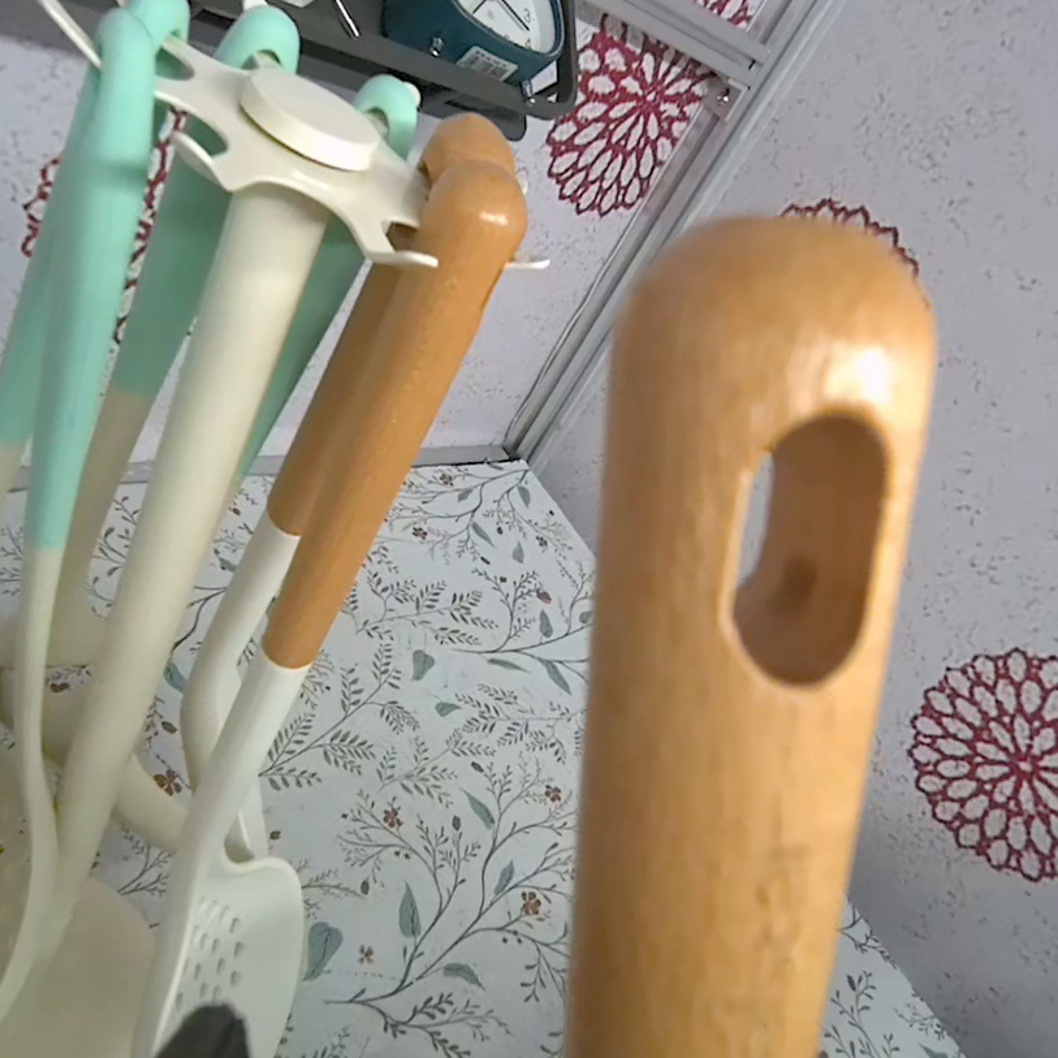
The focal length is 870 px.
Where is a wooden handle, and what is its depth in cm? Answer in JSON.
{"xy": [473, 225], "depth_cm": 16.6}
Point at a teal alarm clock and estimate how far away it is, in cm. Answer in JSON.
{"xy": [473, 3], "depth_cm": 45.0}
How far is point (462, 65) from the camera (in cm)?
45.5
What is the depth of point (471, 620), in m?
0.707
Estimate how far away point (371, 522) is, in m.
0.202
